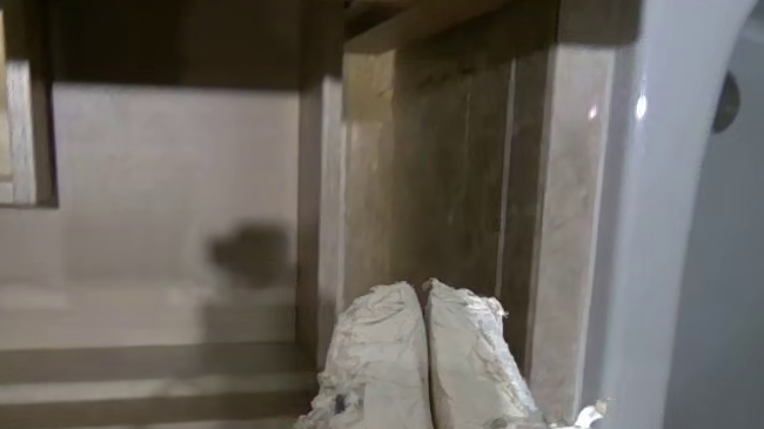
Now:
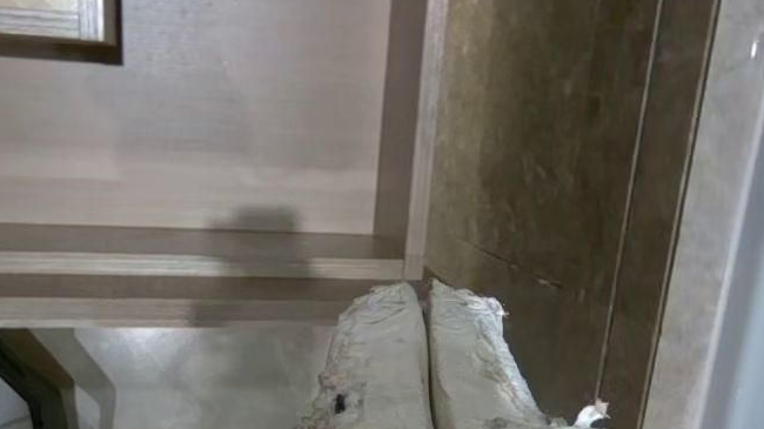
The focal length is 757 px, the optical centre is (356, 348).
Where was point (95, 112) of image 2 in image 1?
[36, 249]
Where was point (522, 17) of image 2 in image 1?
[414, 149]
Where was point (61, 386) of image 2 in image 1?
out of view
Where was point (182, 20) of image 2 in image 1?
[112, 167]
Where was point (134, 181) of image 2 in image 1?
[74, 307]
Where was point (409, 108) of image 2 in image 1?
[315, 238]
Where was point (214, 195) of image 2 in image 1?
[148, 315]
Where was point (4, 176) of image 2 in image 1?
out of view
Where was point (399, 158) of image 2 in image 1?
[310, 279]
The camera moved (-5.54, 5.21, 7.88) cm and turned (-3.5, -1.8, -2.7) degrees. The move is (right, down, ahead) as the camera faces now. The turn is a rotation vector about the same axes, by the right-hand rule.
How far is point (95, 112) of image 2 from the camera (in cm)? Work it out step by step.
Match in image 1: (36, 249)
Lens distortion: small
With the camera's turn undone = (36, 249) rotated by (3.5, 1.8, 2.7) degrees = (67, 189)
Shift in y = 189 − 112 = 77 px
Pixels from centre = 189 − 348 = -159 px
Depth = (focal length × move down − pixels from centre × move ahead) / shift = (757 × 5.21 − (-159) × 7.88) / 77 = (3943.97 − (-1252.92)) / 77 = 5196.89 / 77 = 67.5 cm
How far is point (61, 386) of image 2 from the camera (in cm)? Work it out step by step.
Match in image 1: out of view, so can't triangulate
Estimated depth ≈ 99.1 cm
